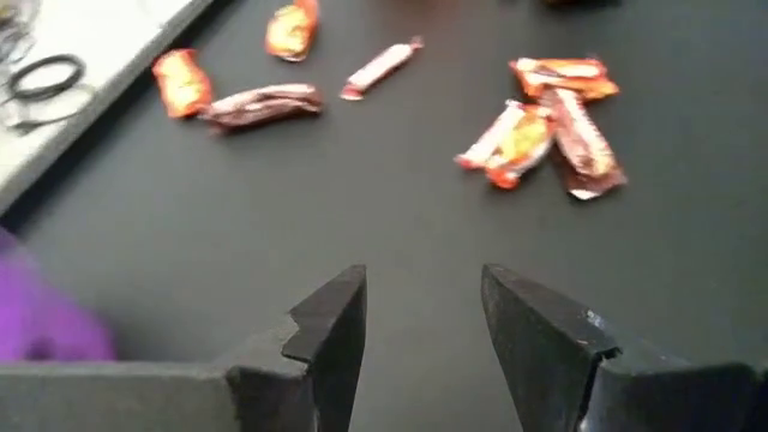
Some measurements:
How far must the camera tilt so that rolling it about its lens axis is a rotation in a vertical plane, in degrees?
Roughly 60°
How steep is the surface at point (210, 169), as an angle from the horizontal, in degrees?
Roughly 0°
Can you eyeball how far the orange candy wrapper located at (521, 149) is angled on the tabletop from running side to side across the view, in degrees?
Roughly 51°
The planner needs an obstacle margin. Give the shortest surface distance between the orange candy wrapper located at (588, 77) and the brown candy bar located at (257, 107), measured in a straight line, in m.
Roughly 0.16 m
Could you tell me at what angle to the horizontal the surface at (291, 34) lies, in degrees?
Roughly 23°
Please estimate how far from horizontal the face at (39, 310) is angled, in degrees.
Roughly 71°
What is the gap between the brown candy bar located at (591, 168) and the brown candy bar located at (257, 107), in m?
Roughly 0.18 m
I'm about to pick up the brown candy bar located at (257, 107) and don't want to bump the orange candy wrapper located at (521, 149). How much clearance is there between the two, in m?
Roughly 0.15 m
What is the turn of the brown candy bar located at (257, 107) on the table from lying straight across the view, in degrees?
Roughly 12°
